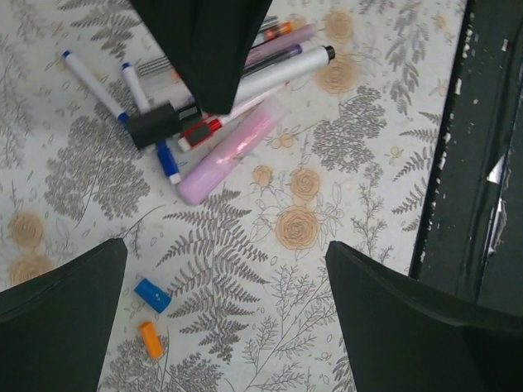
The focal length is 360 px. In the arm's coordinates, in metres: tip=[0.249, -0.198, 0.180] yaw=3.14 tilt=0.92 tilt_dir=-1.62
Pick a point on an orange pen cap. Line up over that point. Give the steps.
Orange pen cap: at (146, 328)
Spot straight below the gripper: (218, 231)
Offset right in the image ≈ -0.062 m
Offset up in the image ≈ -0.084 m
Image right, in the arm's axes = (cos(yaw), sin(yaw)) = (cos(3.14), sin(3.14)) = (-1.000, 0.002)
Image up, in the arm's axes = (-sin(yaw), cos(yaw)) = (-0.002, -1.000)
Move = offset right * image right + offset up * image up = -0.062 * (-1.000, 0.002) + (-0.084) * (-0.002, -1.000) = (0.062, 0.084) m
Target = tip + move = (0.249, -0.198) + (0.062, 0.084) = (0.311, -0.114) m
Length of the move = sqrt(0.062^2 + 0.084^2) = 0.104 m
Lined up already (within 0.02 m)? 0.104 >= 0.02, so no
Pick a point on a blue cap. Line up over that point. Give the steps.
Blue cap: at (151, 294)
Spot straight below the gripper: (218, 231)
Offset right in the image ≈ -0.057 m
Offset up in the image ≈ -0.053 m
Image right, in the arm's axes = (cos(yaw), sin(yaw)) = (cos(3.14), sin(3.14)) = (-1.000, 0.002)
Image up, in the arm's axes = (-sin(yaw), cos(yaw)) = (-0.002, -1.000)
Move = offset right * image right + offset up * image up = -0.057 * (-1.000, 0.002) + (-0.053) * (-0.002, -1.000) = (0.057, 0.053) m
Target = tip + move = (0.249, -0.198) + (0.057, 0.053) = (0.306, -0.145) m
Length of the move = sqrt(0.057^2 + 0.053^2) = 0.078 m
Lined up already (within 0.02 m)? 0.078 >= 0.02, so no
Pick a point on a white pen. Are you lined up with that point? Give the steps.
White pen: at (76, 65)
Spot straight below the gripper: (218, 231)
Offset right in the image ≈ -0.121 m
Offset up in the image ≈ 0.141 m
Image right, in the arm's axes = (cos(yaw), sin(yaw)) = (cos(3.14), sin(3.14)) = (-1.000, 0.002)
Image up, in the arm's axes = (-sin(yaw), cos(yaw)) = (-0.002, -1.000)
Move = offset right * image right + offset up * image up = -0.121 * (-1.000, 0.002) + 0.141 * (-0.002, -1.000) = (0.121, -0.141) m
Target = tip + move = (0.249, -0.198) + (0.121, -0.141) = (0.370, -0.339) m
Length of the move = sqrt(0.121^2 + (-0.141)^2) = 0.186 m
Lined up (within 0.02 m)? 0.186 >= 0.02, so no
